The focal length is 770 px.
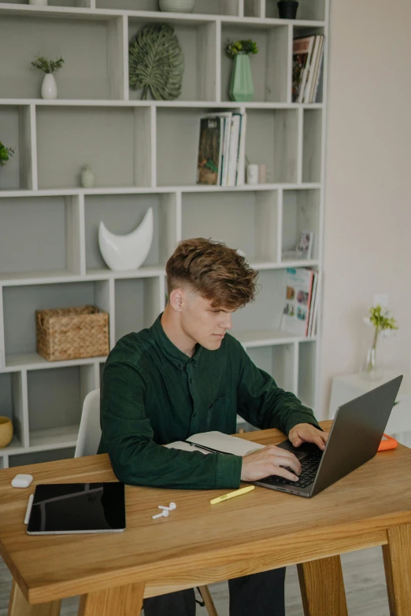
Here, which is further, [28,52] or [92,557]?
[28,52]

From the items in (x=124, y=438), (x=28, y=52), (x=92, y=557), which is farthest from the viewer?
(x=28, y=52)

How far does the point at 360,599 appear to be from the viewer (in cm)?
266

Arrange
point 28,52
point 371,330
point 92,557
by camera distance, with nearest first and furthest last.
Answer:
1. point 92,557
2. point 28,52
3. point 371,330

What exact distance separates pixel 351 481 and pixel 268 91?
2.36 m

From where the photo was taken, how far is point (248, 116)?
145 inches

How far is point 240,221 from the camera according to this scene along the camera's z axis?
376cm

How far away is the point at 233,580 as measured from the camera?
1.96m

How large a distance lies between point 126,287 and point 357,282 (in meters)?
1.12

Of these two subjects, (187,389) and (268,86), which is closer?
(187,389)

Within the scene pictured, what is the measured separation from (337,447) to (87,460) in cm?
62

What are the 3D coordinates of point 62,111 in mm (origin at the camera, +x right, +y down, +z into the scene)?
(-612, -843, 3314)

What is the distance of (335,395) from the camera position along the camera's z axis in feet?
12.2

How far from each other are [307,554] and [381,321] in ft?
7.21

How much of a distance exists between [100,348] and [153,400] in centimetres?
129

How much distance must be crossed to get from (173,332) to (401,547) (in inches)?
31.1

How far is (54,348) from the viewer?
3221mm

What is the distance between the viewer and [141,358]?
2031mm

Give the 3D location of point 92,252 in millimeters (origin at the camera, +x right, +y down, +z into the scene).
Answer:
(-504, -250, 3453)

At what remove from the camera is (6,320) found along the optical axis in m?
3.38

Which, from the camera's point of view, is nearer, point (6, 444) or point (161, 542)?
point (161, 542)

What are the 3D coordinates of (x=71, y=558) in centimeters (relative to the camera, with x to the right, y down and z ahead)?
(-24, 46, 141)

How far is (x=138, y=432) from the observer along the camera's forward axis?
1840 mm
